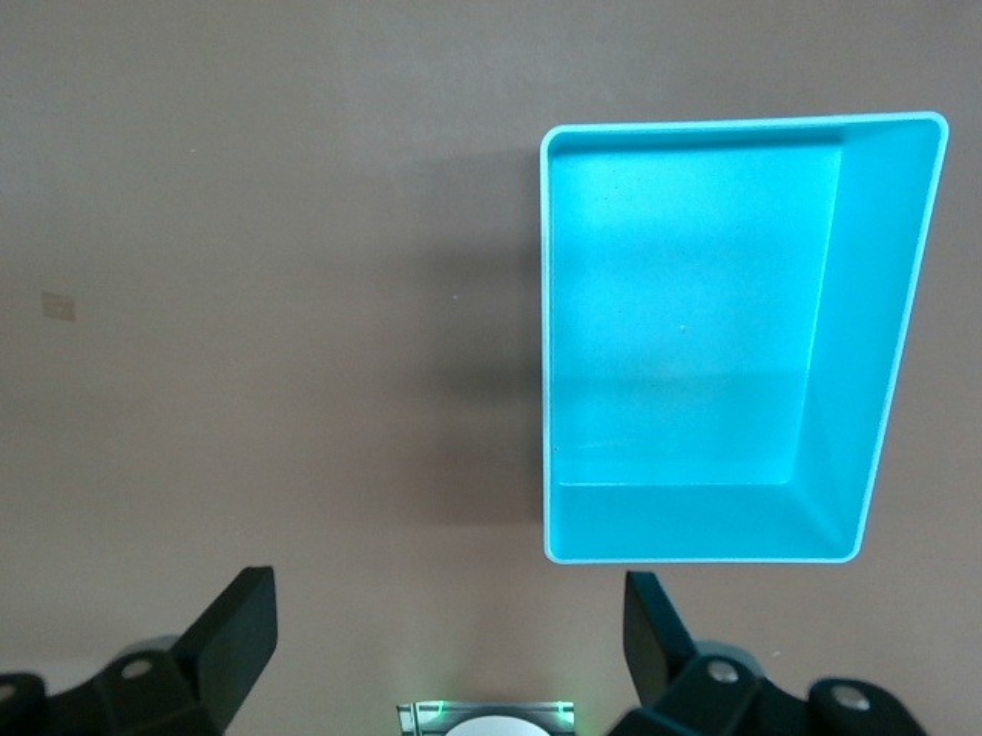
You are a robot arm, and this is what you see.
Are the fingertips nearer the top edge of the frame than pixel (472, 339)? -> No
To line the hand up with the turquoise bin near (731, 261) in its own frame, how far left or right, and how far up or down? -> Right: 204 mm / up: 110 mm
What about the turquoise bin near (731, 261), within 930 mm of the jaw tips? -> Yes
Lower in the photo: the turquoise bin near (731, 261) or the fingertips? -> The fingertips
